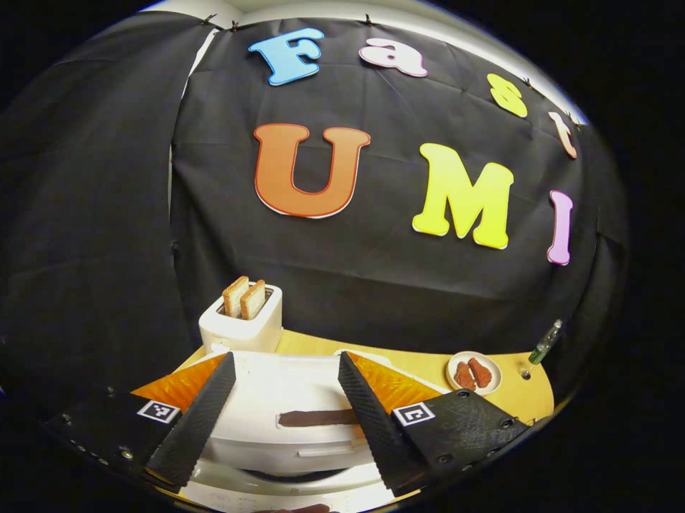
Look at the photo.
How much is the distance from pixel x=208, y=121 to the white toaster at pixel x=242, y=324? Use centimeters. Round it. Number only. 66
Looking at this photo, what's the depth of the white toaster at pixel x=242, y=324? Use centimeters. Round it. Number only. 35
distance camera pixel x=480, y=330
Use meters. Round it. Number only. 0.69
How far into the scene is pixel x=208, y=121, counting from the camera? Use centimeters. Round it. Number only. 48
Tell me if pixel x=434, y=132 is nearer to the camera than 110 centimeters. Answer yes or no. Yes.
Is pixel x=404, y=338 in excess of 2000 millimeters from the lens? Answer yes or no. No.
